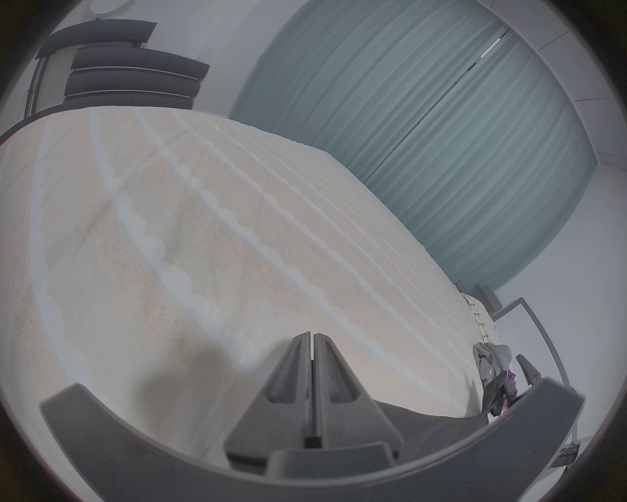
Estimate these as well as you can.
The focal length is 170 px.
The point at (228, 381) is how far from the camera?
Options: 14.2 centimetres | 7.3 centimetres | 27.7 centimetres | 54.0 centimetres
7.3 centimetres
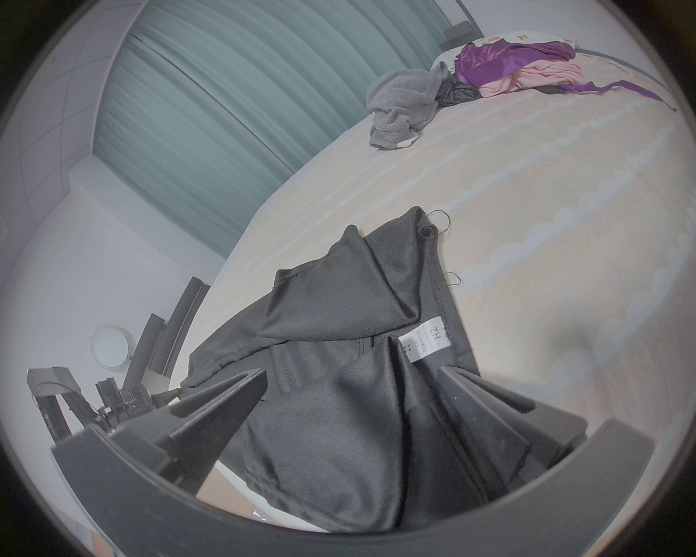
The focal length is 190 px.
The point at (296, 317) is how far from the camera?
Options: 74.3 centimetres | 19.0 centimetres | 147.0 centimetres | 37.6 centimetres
19.0 centimetres
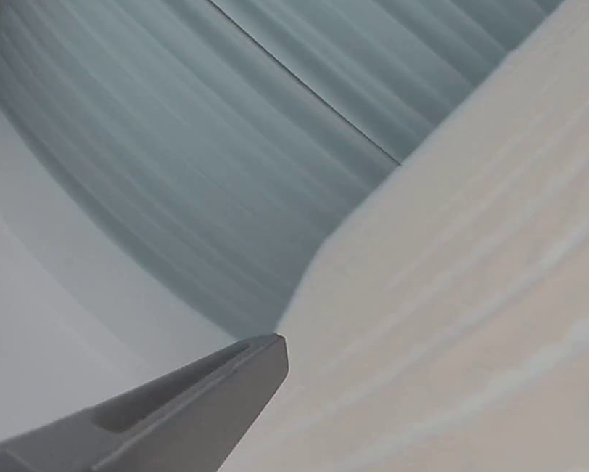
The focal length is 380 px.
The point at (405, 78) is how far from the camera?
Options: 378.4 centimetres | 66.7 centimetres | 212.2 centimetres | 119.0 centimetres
119.0 centimetres
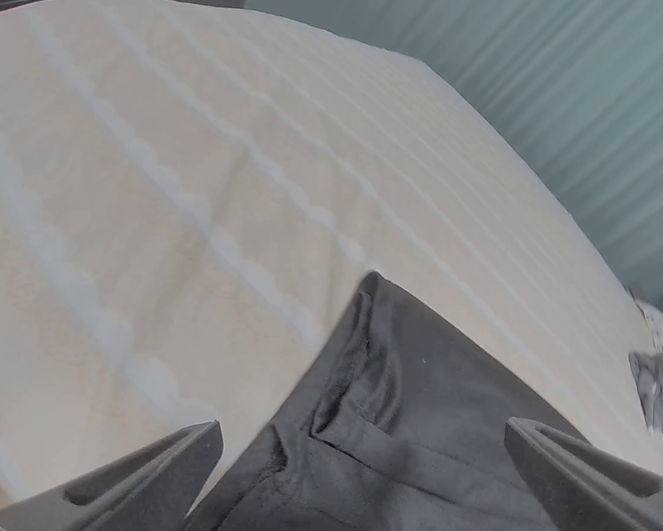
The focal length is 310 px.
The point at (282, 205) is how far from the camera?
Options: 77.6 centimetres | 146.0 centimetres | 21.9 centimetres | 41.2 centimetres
21.9 centimetres
